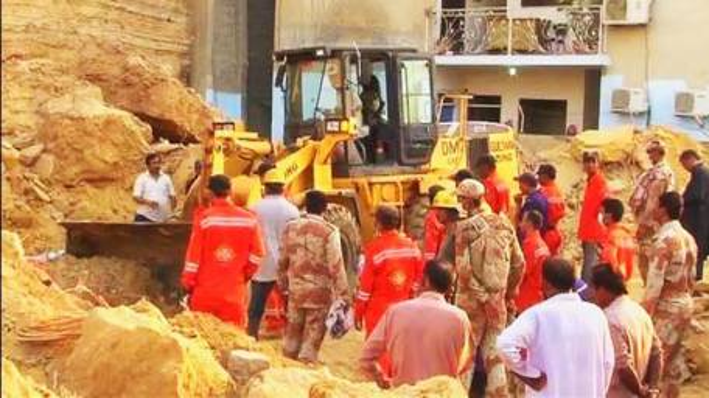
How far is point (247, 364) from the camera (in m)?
6.789
